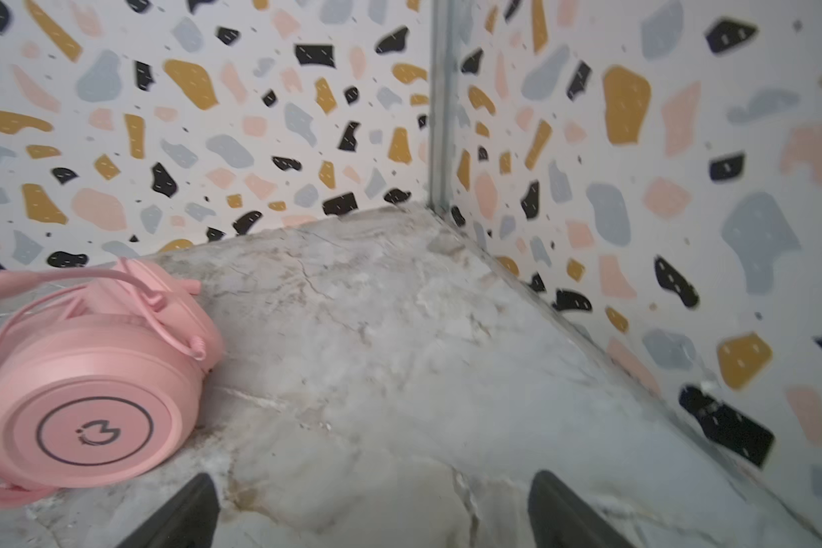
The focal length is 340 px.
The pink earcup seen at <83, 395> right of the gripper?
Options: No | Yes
No
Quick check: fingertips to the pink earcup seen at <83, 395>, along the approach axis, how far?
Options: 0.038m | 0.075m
0.075m
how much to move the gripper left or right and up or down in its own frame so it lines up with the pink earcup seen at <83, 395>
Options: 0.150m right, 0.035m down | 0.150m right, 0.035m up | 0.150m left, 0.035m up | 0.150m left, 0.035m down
0.150m left, 0.035m down
